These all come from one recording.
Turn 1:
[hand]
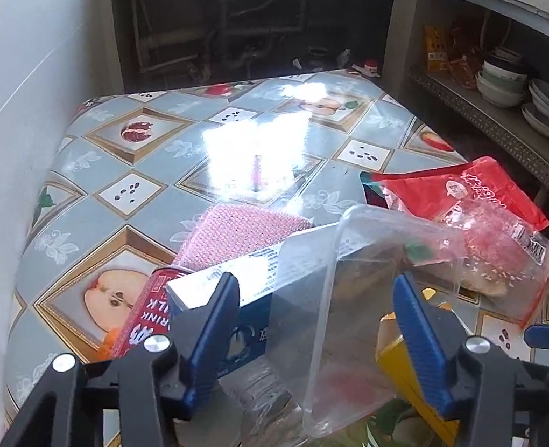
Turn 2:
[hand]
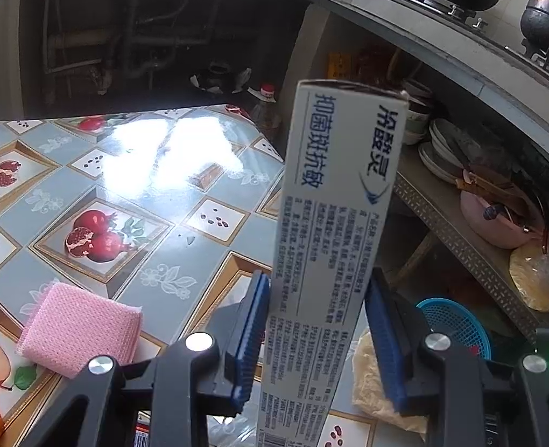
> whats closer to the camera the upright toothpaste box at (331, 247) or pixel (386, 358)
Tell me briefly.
That would be pixel (386, 358).
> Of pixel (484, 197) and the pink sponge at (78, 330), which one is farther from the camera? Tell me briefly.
Pixel (484, 197), by depth.
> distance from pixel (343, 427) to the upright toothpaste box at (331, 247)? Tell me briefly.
Around 230mm, point to point.
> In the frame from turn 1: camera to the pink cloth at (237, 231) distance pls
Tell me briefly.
Roughly 271mm.
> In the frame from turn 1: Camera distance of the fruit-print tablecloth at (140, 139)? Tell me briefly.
Approximately 422mm.
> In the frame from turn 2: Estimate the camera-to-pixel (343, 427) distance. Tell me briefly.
Its depth is about 247mm.
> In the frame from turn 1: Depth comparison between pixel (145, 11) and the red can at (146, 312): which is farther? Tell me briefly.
Pixel (145, 11), it's more distant.
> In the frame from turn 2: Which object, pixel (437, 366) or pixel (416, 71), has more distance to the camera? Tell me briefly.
Pixel (416, 71).
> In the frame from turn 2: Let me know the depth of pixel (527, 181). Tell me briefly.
It's roughly 712mm from the lens.
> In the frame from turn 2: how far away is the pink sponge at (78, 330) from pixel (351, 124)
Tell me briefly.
Somewhere around 258mm.
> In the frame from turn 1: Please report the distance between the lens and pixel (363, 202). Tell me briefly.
Roughly 336mm.
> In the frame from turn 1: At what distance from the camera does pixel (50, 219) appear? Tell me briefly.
Estimated at 301mm.
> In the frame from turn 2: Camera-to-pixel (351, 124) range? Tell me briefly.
Depth: 84mm.
